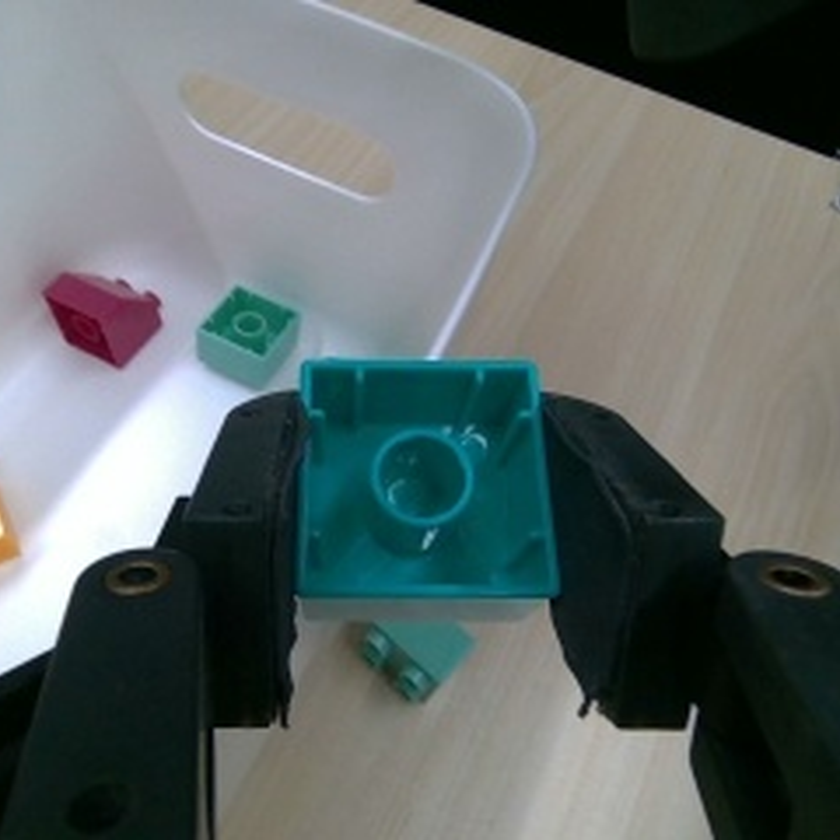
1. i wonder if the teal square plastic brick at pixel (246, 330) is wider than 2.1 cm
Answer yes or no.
yes
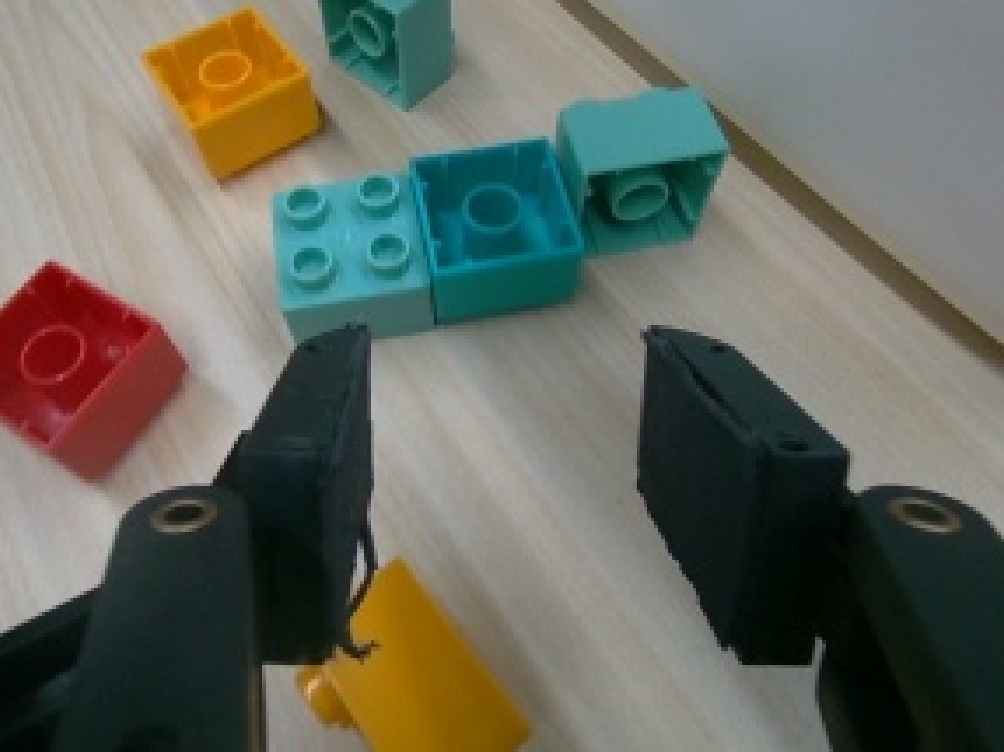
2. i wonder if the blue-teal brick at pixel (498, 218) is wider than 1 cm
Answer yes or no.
yes
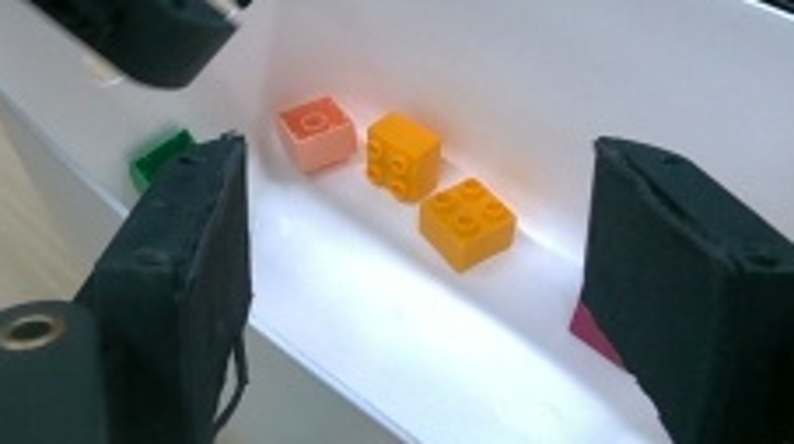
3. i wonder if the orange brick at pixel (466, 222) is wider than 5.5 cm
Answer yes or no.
no
